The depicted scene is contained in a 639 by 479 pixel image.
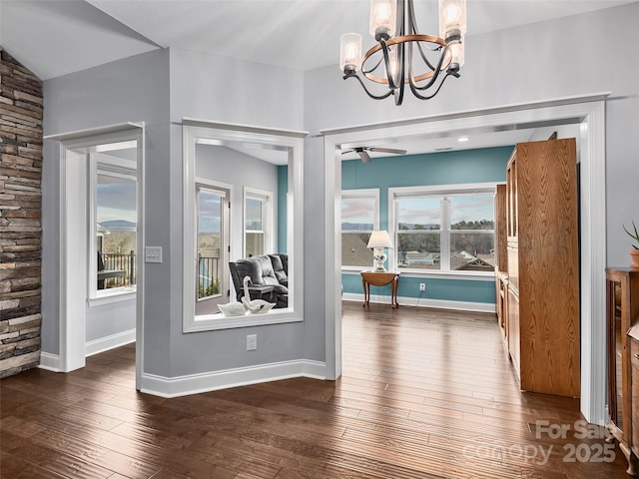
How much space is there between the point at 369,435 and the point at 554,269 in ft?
6.27

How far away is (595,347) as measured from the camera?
2.35 metres

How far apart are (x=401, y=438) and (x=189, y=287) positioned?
1.89 meters

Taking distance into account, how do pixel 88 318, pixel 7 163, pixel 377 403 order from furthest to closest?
pixel 88 318, pixel 7 163, pixel 377 403

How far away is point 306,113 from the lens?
321 centimetres

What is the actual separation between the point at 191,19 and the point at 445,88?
6.30ft

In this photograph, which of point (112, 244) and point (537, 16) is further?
point (112, 244)

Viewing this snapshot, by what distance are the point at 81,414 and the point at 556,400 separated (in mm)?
3507

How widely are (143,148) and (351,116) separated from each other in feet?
5.71

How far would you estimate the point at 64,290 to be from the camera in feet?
11.0

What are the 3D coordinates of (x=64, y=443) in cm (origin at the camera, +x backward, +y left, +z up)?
(-219, 155, -124)

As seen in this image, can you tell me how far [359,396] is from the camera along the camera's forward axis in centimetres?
281

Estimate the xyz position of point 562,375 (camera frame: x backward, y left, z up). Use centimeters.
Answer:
(-281, -190, -107)

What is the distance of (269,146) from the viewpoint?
3.16m

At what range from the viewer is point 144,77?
9.77ft

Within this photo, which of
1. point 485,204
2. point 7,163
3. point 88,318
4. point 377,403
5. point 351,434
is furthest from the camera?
point 485,204

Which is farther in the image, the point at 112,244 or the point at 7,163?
the point at 112,244

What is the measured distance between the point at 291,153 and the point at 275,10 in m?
1.11

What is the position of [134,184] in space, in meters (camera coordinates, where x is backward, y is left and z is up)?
(-4.51, 2.32, 0.70)

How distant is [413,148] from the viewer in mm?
5930

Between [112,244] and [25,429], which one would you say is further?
[112,244]

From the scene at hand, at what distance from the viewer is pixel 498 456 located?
204 cm

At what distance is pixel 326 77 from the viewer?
313 centimetres
